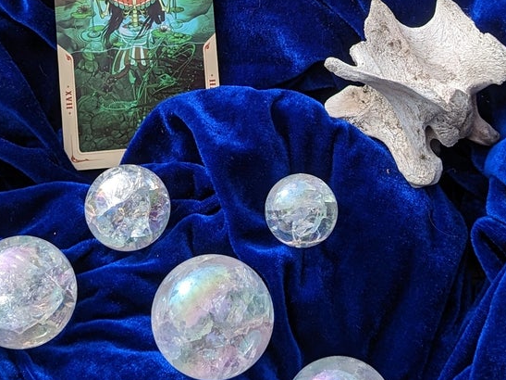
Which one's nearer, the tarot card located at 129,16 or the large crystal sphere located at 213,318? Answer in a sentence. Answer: Pretty sure it's the large crystal sphere.
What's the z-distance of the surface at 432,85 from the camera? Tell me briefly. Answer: 71.0 cm or so.
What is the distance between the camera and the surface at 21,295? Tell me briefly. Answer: Maybe 65.6 cm.
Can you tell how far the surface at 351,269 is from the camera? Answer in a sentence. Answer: I'd estimate 69.5 cm.
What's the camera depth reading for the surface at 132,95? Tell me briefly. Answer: Close to 77.1 cm.
